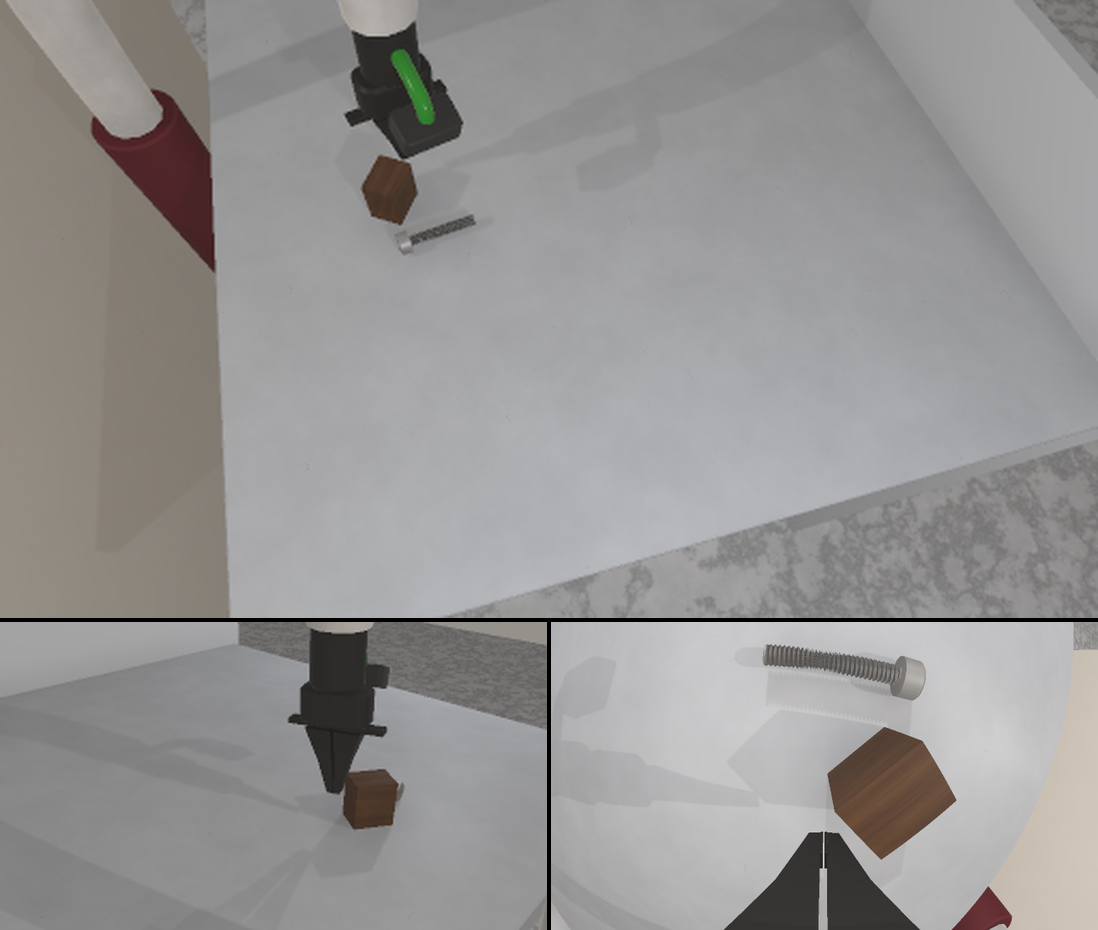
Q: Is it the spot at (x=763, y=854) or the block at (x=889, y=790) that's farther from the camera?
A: The spot at (x=763, y=854).
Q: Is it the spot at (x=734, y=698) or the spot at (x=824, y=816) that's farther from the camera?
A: The spot at (x=824, y=816).
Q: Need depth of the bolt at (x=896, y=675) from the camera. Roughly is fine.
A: 0.10 metres.
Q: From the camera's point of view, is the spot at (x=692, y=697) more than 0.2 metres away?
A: No.
